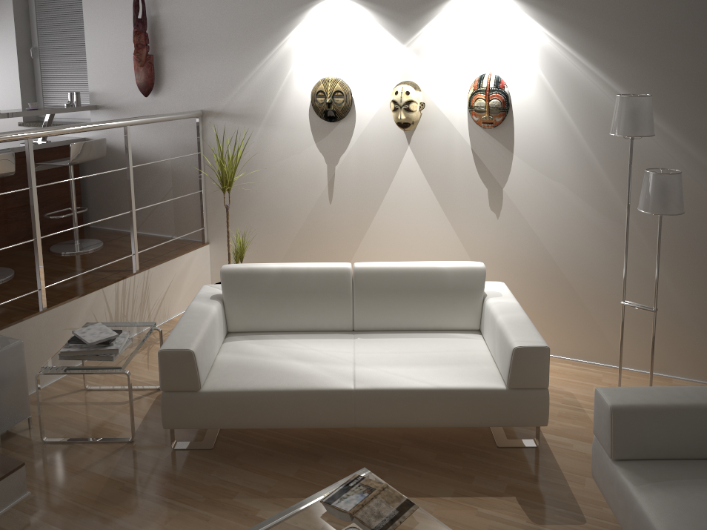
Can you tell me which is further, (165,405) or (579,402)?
(579,402)

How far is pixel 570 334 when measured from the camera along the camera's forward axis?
414cm

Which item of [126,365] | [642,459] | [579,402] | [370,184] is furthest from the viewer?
[370,184]

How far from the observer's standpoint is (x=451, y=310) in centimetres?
361

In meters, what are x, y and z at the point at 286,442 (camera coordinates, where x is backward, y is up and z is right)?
(-3.37, -0.86, -0.33)

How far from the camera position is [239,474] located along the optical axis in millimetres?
3132

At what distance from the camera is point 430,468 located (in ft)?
10.4

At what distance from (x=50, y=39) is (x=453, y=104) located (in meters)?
3.78

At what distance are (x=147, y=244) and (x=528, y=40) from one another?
3216 millimetres

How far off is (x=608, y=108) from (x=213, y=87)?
278 cm

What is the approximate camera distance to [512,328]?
3.19 meters

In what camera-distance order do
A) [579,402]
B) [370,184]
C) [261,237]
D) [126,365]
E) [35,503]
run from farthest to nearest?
1. [261,237]
2. [370,184]
3. [579,402]
4. [126,365]
5. [35,503]

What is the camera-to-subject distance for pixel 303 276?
361cm

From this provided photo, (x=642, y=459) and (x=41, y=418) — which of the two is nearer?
(x=642, y=459)

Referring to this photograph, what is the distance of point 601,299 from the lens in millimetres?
3998

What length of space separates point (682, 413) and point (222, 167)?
112 inches

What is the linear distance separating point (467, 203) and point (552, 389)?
1197 millimetres

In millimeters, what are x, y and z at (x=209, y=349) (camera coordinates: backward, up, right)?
(-3241, -401, -699)

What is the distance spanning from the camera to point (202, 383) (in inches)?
122

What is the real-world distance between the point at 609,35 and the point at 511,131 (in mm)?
777

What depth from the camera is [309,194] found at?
4650 millimetres

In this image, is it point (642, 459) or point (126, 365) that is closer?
point (642, 459)

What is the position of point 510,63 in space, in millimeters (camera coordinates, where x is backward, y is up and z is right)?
(-3797, 1209, 954)
